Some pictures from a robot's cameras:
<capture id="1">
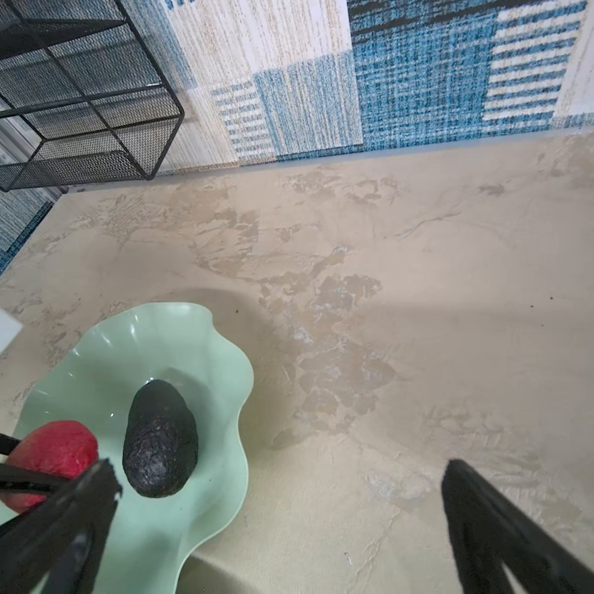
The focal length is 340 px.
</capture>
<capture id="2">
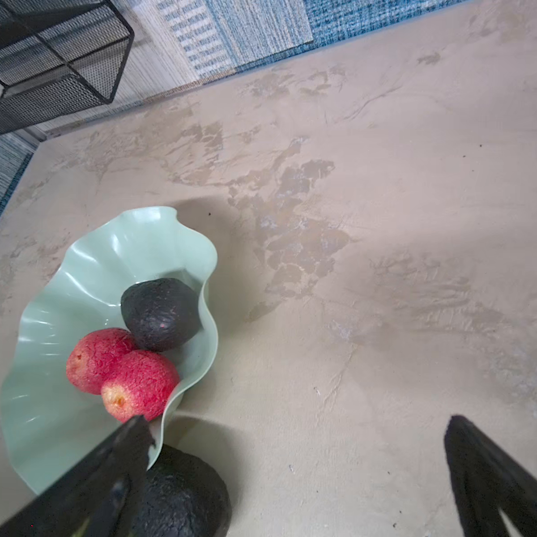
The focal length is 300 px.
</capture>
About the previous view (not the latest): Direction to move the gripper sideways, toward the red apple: left.
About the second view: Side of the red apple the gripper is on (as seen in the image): right
